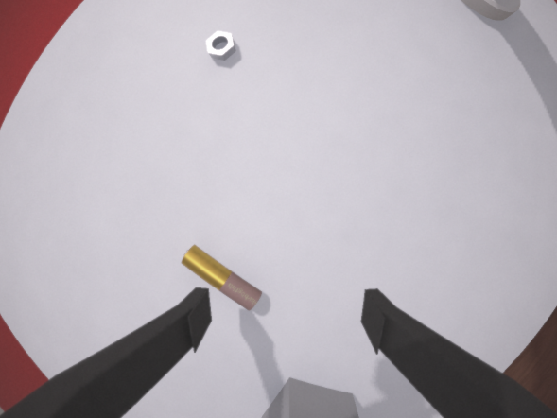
Give me the range from the camera to the nut located at <217, 41>. Report lengths in metres. Roughly 0.139 metres
please estimate depth for the battery located at <221, 277>
Report lengths in metres. Roughly 0.145 metres
distance camera the point at <488, 342>
Report lengths in metres. Roughly 0.159 metres
Along the viewing direction, how far away is the point at <394, 44>? Report lengths in metres. Roughly 0.138 metres
Report the point-to-point distance between the battery located at <221, 277> and the nut located at <217, 41>. Report lengths in metres. Roughly 0.144 metres
Please tell me the depth of the point at <325, 398> as seen from the camera. Report lengths in metres. Roughly 0.152 metres
I'm wondering how far the point at <295, 243> is from the point at <130, 74>. Report lengths in metres. Roughly 0.161 metres
Measure the straight-line distance from the point at <325, 398> to the point at <266, 12>. Report lengths in metres. Roughly 0.266 metres
